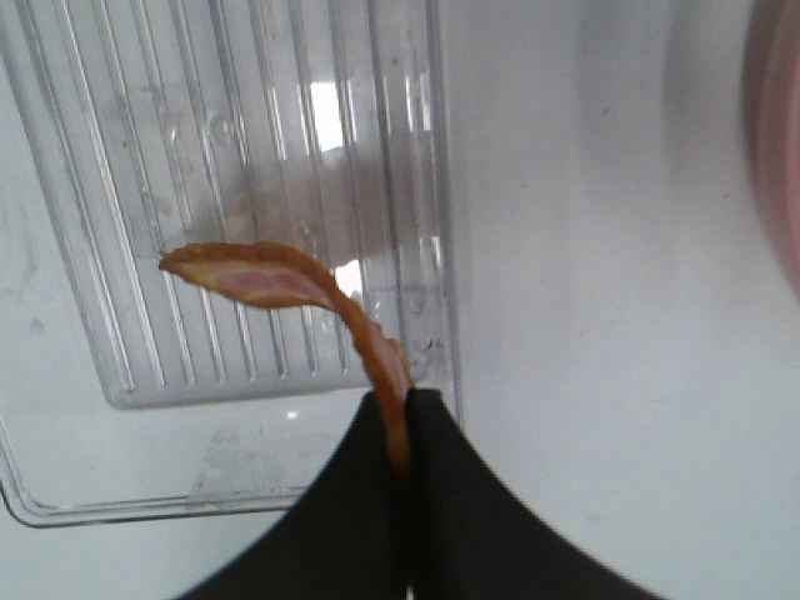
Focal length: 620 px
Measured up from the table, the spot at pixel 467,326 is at 0.0 cm.
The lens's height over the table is 19.3 cm.
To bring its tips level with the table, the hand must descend 9.0 cm.
